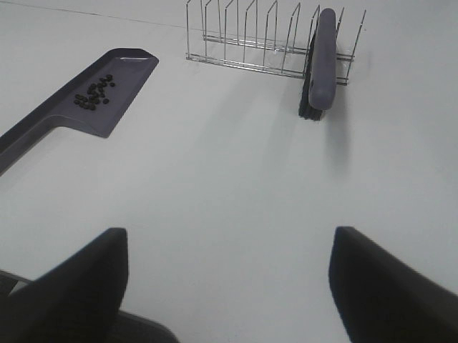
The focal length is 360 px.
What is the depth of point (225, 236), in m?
0.41
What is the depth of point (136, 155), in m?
0.50
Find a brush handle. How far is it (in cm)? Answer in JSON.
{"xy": [322, 93], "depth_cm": 38.0}
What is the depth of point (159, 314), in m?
0.35
